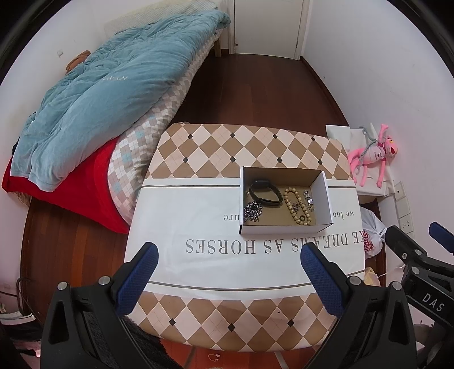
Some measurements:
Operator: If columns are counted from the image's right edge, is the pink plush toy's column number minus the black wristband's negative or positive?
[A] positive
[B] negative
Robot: B
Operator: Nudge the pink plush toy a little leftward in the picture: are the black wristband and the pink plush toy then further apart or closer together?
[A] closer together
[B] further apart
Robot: A
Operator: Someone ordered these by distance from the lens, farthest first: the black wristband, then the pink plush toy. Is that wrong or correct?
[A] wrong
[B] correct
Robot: A
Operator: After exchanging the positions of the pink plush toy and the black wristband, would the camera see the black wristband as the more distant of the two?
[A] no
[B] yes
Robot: B
